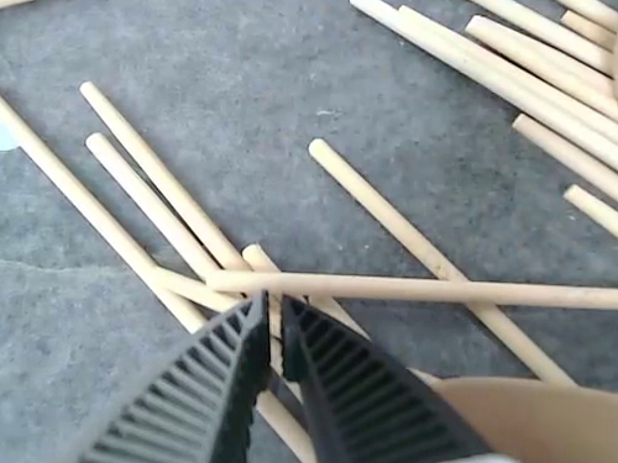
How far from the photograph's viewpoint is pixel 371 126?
0.161 metres

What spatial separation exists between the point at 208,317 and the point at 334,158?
56 mm

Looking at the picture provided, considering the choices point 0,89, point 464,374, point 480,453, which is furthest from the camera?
point 0,89

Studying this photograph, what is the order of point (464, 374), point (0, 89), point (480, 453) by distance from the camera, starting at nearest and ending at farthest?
point (480, 453)
point (464, 374)
point (0, 89)

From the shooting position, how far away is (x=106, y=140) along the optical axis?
6.30 inches

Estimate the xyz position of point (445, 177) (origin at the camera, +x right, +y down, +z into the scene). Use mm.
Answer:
(38, -15, 157)

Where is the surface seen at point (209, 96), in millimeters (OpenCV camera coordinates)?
(-29, -40, 164)

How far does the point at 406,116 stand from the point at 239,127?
0.049 m

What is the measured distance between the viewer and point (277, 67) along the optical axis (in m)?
0.166

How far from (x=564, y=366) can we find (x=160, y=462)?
108 millimetres

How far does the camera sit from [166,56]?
6.56 inches

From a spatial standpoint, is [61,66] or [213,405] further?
[61,66]

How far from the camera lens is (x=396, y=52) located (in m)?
0.166

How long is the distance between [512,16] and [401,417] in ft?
0.434

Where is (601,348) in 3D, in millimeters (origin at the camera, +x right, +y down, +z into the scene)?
(75, 30, 145)

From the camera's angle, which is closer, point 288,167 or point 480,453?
point 480,453

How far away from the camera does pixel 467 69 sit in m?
0.162

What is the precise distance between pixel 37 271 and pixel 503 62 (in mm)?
144

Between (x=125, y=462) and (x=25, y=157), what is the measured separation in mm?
111

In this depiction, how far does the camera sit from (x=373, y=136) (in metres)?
0.160

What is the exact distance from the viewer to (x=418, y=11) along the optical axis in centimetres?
17.0

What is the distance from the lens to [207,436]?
83 mm
